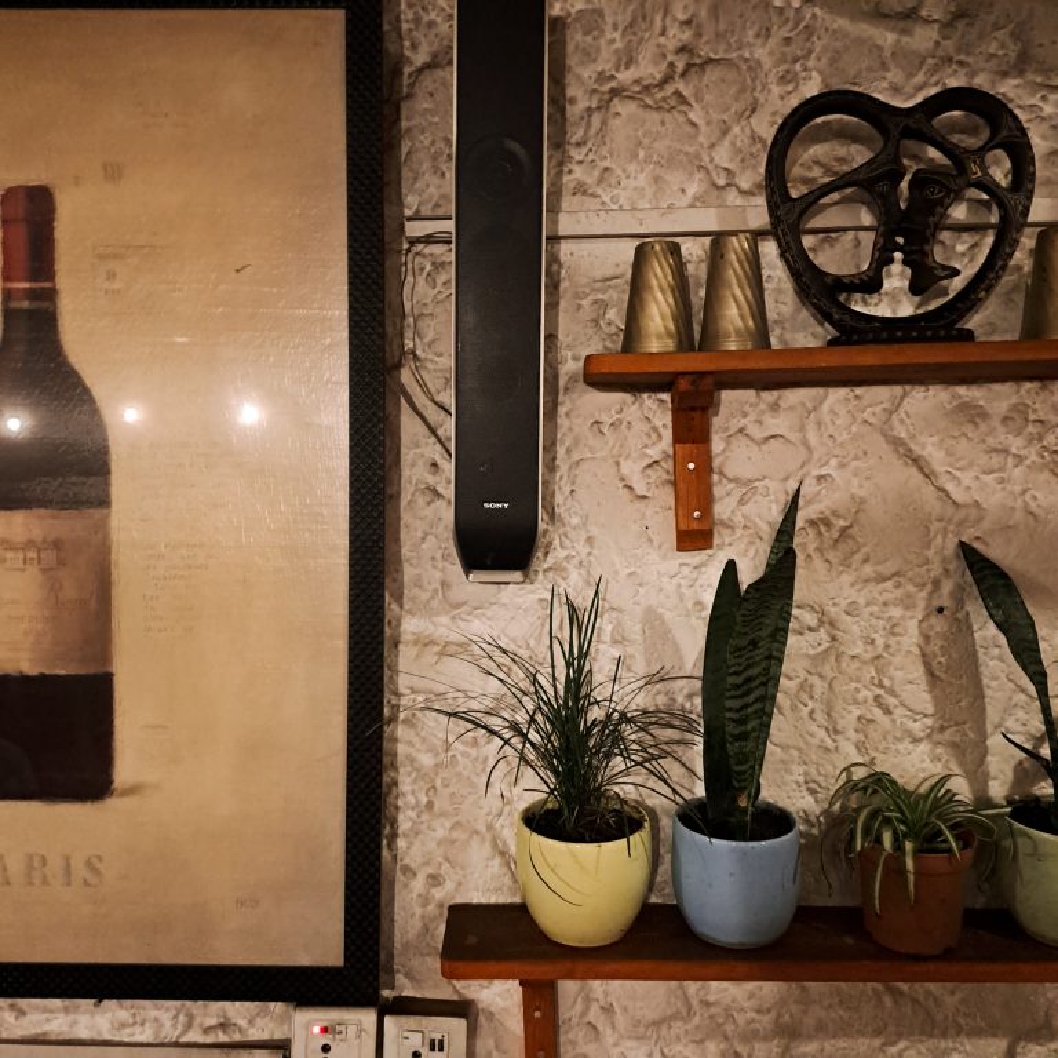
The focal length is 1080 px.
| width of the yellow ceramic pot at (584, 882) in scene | 0.118 metres |
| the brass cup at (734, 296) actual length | 0.105 metres |
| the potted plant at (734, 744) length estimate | 0.413 metres |
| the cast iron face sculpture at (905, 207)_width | 0.245 metres |
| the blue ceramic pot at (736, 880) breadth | 0.124 metres |
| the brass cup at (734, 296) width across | 0.054 metres |
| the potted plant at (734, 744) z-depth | 0.966 metres |
